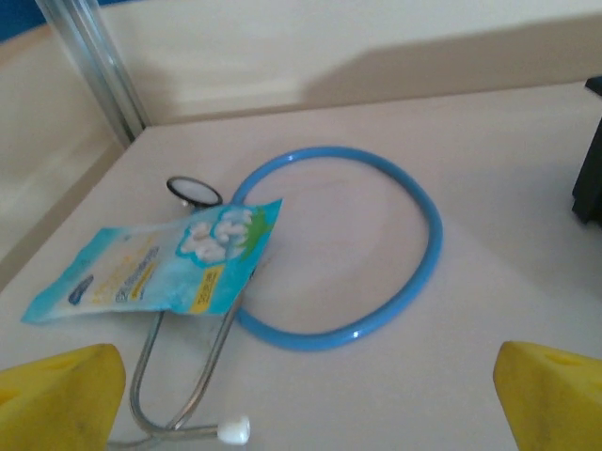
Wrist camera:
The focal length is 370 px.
Prompt: How far is the fingertip position from the blue tube at (331,338)?
[A] 0.068 m
[B] 0.044 m
[C] 0.106 m
[D] 0.165 m
Response: C

Prompt: Report fingertip-to-light-blue packet at (189,265) range.
[A] 0.067 m
[B] 0.033 m
[C] 0.016 m
[D] 0.137 m
Response: D

